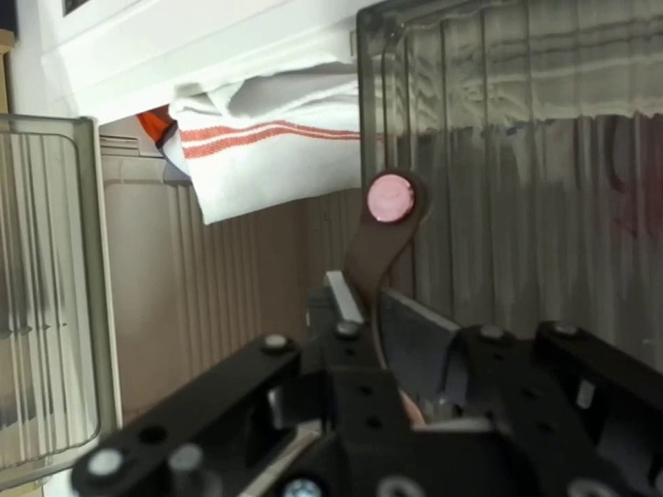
Q1. The pink stud at [389, 197]: how wide? I need it in centimetres. Answer in a sentence.
A1. The real-world width of the pink stud at [389, 197] is close to 1.5 cm.

